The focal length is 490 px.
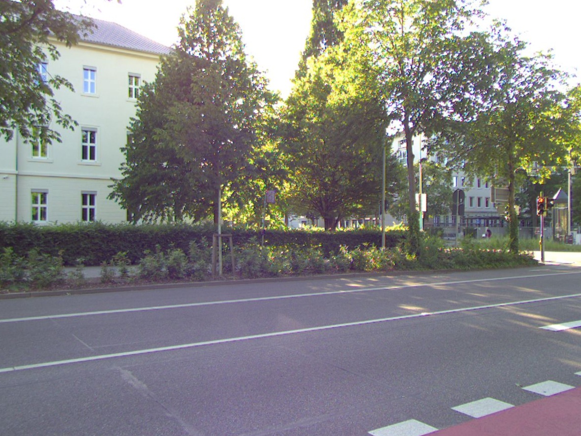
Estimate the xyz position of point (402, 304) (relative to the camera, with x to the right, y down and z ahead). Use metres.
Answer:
(2.02, 1.52, 9.18)

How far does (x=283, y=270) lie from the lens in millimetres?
15398

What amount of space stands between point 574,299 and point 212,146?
32.5 ft

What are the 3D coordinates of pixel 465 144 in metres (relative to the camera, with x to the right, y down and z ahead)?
(7.89, -3.19, 23.04)

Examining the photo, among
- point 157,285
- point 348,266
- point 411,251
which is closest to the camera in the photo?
point 157,285

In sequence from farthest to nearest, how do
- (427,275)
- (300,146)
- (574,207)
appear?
1. (574,207)
2. (300,146)
3. (427,275)

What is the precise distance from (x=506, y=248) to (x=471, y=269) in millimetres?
6749

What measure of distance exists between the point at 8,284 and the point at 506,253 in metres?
19.4

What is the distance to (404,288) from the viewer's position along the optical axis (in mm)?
11676

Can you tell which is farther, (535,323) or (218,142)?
(218,142)

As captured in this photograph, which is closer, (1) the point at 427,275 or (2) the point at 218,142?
(2) the point at 218,142

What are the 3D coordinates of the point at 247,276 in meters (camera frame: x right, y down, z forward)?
(-1.27, 1.64, 14.29)

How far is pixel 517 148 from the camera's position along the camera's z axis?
71.0 ft

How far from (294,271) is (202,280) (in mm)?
3379

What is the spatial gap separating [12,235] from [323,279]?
10.7 meters

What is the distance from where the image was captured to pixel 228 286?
40.0ft

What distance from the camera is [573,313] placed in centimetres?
868

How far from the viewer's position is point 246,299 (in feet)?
32.0

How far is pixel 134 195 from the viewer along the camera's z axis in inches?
907

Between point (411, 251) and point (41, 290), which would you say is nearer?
point (41, 290)

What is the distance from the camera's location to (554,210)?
48.7m

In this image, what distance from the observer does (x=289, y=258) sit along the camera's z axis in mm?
15874

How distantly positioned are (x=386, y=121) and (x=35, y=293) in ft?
51.2
